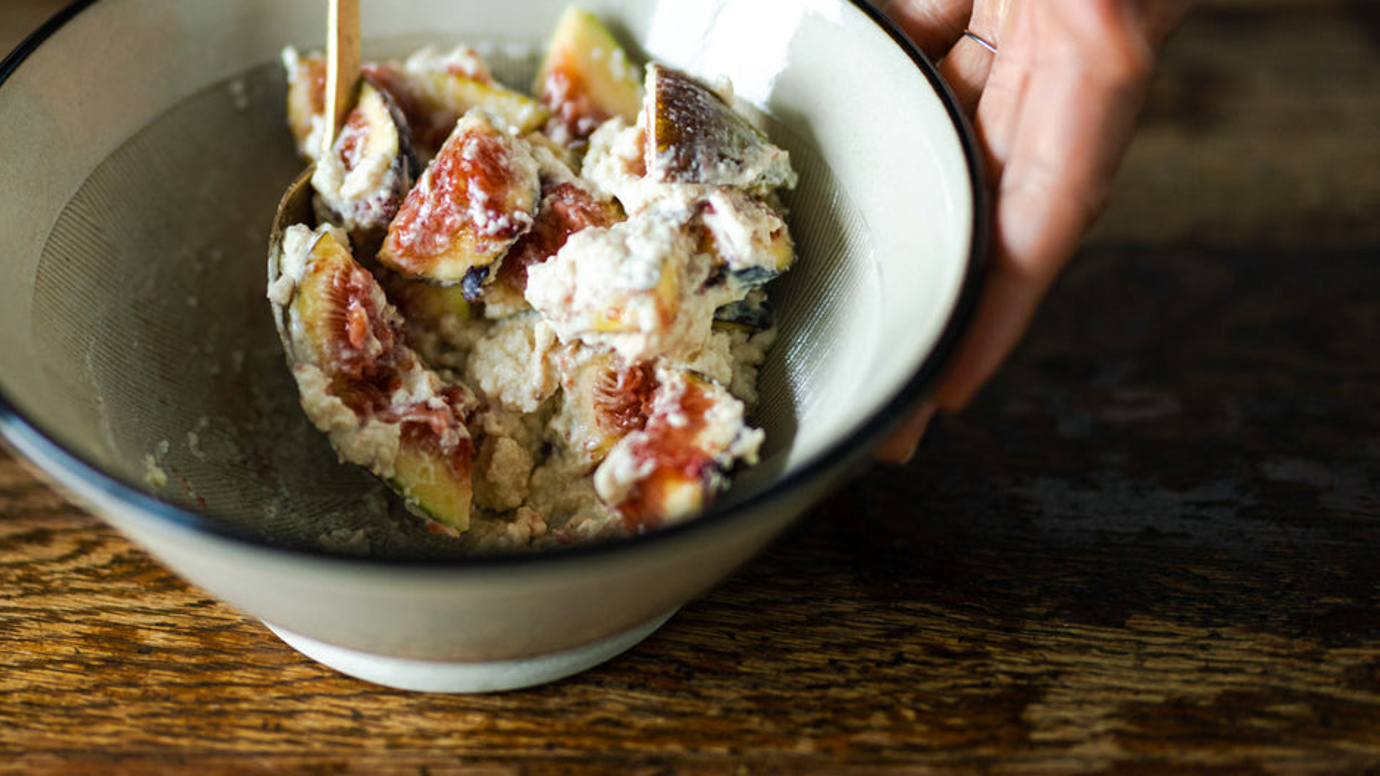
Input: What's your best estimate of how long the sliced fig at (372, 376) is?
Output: 5.9 centimeters end to end.
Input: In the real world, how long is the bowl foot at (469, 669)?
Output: My estimate is 6.4 centimeters.
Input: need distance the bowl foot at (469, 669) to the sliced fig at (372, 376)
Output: Estimated: 5.5 centimeters.
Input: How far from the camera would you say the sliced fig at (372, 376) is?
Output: About 31.8 centimeters.
